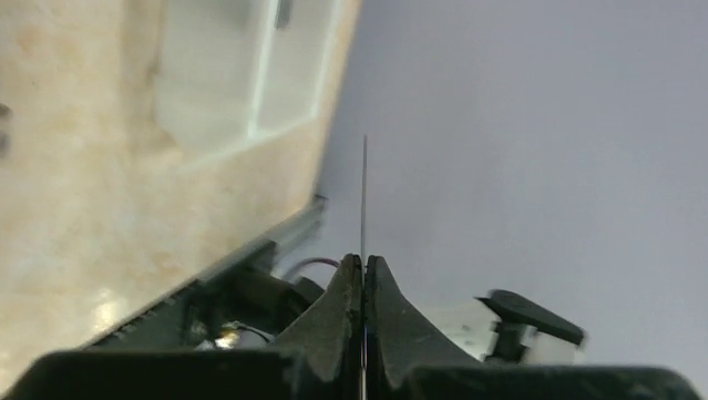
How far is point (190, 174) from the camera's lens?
404 millimetres

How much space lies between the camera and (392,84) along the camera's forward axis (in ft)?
2.513

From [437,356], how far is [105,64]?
0.300 m

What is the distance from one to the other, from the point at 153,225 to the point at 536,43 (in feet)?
1.925

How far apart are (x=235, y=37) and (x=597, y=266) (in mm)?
671

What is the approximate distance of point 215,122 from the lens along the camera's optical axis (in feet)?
1.012

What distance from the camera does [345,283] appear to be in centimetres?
11.6

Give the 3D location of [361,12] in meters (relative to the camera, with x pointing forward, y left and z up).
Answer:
(0.753, -0.013, 0.294)

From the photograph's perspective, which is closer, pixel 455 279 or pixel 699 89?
pixel 699 89

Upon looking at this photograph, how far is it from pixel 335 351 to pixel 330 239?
0.792 m

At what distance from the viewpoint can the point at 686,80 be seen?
2.132 feet

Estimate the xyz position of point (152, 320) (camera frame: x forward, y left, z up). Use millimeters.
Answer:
(415, 174, -105)

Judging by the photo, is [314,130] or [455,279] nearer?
[314,130]

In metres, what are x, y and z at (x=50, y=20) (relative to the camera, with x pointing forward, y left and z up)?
(0.236, 0.148, 0.088)

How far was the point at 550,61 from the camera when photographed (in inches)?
27.35

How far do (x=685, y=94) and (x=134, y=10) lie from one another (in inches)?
27.53

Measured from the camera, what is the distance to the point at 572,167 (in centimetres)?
71.9

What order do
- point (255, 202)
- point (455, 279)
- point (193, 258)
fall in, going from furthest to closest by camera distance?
point (455, 279)
point (255, 202)
point (193, 258)

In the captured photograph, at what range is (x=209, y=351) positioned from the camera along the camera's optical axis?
0.034 m

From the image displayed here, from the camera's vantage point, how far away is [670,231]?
0.698 meters

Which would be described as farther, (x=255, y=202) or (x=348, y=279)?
(x=255, y=202)

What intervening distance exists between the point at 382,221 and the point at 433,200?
0.097m

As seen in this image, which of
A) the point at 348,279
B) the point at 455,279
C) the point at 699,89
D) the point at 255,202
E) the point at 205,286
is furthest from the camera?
the point at 455,279
